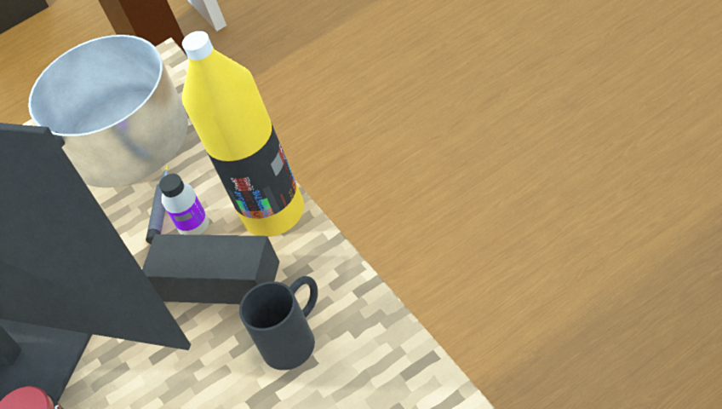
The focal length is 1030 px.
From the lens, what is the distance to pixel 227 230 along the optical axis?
1.383 m

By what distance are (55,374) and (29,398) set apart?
193mm

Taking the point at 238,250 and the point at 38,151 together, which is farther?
the point at 238,250

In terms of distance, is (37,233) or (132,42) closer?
(37,233)

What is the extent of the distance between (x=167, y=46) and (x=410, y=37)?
1.209 meters

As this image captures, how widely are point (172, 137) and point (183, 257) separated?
254 mm

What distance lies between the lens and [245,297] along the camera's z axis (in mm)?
1191

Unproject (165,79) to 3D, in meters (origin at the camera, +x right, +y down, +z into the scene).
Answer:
(-0.276, -0.176, 1.452)

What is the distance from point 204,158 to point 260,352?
37.4 cm

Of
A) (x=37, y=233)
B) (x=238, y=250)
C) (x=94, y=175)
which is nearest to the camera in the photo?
(x=37, y=233)

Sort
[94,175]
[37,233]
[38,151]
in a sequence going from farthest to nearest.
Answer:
[94,175] → [37,233] → [38,151]

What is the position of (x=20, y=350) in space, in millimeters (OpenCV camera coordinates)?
(-436, 187, 1317)

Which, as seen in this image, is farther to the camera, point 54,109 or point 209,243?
point 54,109

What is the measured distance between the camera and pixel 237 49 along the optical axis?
2.888m

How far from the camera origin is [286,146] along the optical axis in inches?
102.70

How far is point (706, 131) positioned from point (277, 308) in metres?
1.452

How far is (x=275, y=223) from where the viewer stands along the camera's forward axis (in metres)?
1.341

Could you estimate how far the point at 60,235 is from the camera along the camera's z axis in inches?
40.85

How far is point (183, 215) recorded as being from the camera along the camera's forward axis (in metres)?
1.352

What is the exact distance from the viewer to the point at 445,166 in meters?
2.451

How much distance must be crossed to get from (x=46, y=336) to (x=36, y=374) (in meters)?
0.055

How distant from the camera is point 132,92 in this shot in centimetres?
159.9

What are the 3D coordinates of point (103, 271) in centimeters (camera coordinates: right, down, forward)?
(-26.9, 7.0, 107.4)
